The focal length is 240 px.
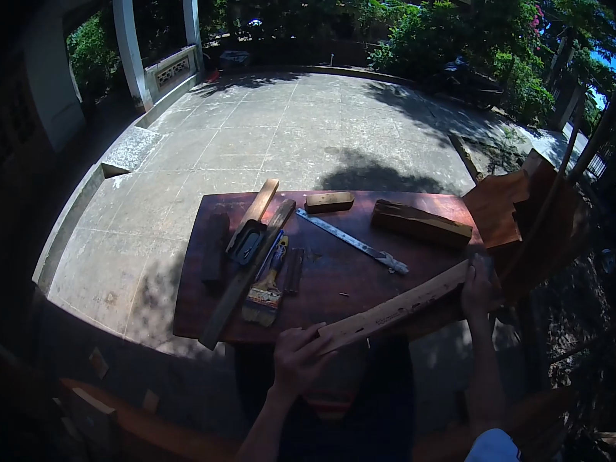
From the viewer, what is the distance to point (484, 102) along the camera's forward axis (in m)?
3.33

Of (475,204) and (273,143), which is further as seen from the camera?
(273,143)

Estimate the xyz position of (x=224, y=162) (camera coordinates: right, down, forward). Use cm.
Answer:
(-74.9, -61.0, 196.6)

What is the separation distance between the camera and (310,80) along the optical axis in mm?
3312

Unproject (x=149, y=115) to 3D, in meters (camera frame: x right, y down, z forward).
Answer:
(-2.257, -1.615, 2.486)

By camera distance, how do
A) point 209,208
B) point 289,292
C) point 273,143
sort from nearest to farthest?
point 289,292 → point 209,208 → point 273,143

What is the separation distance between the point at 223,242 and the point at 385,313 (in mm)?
362

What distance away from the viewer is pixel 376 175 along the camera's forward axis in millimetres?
1955

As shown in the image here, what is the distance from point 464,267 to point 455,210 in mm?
229

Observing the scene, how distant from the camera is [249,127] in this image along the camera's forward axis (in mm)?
2379

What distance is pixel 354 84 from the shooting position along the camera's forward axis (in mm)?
3332

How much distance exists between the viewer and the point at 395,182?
1.90 meters

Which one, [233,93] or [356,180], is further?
[233,93]

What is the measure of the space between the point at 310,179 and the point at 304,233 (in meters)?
1.40

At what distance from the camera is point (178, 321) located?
417 mm

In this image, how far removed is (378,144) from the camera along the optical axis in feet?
7.47

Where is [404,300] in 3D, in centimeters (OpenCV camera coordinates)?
(19.1, 13.9, 43.2)

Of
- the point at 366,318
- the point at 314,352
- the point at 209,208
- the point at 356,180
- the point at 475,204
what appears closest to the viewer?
the point at 314,352

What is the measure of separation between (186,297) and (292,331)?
0.23m

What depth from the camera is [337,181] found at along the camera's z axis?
1.89 m

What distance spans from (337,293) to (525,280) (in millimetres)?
1762

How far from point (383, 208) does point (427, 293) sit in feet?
0.74

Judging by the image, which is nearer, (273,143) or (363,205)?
(363,205)
